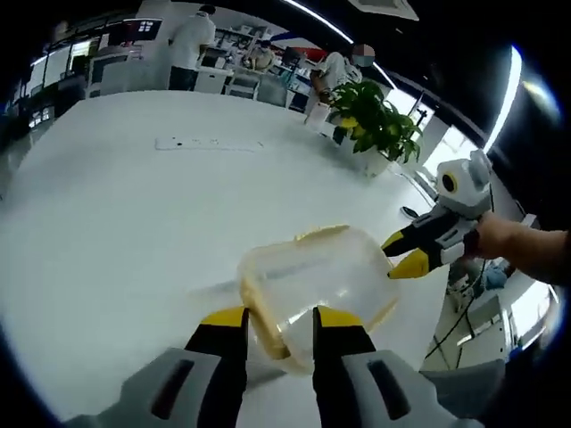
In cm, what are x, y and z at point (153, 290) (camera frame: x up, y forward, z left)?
(-6.9, 14.7, 13.0)

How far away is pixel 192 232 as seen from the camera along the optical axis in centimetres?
21.4

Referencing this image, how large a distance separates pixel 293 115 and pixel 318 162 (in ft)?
1.822

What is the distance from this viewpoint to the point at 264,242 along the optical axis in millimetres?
252

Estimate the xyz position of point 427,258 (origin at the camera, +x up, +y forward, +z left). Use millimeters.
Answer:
(-38, 152, -151)

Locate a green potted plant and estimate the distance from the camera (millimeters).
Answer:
[379,119], 492 millimeters

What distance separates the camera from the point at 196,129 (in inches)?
15.71

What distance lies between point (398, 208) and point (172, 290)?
690 mm

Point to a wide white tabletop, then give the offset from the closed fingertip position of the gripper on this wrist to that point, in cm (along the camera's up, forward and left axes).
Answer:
[133,232], offset (3.7, 5.0, 17.7)

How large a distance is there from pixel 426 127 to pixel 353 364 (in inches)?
245.53

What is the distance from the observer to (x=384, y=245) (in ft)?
0.749

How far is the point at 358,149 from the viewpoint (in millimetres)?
557

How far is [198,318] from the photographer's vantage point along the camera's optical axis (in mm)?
151

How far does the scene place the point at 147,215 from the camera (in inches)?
7.83

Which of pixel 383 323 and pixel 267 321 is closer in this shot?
pixel 267 321

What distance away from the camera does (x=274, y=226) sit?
0.917ft

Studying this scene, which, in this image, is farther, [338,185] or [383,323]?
[338,185]

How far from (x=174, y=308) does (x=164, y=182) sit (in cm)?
19.3

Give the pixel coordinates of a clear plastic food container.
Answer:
(316, 282)

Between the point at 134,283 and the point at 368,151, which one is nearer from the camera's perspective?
the point at 134,283
